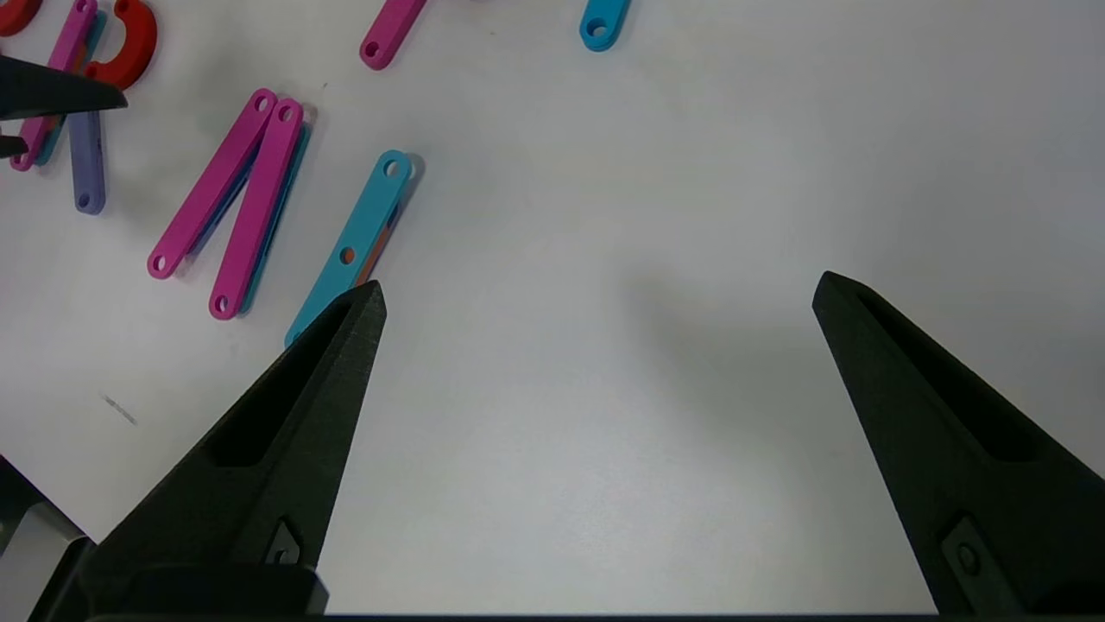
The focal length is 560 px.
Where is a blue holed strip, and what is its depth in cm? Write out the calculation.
Location: (305, 130)
Endpoints: (242, 314), (309, 124)
Span in the image = sqrt((309 - 242)^2 + (314 - 124)^2) = 201 px
True span ≈ 11.5 cm
Distance = focal length * true span / span in the image = 560 * 11.5 / 201 = 32.0 cm
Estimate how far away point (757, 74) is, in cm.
24.9
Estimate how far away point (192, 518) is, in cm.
7.0
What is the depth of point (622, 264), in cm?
25.5
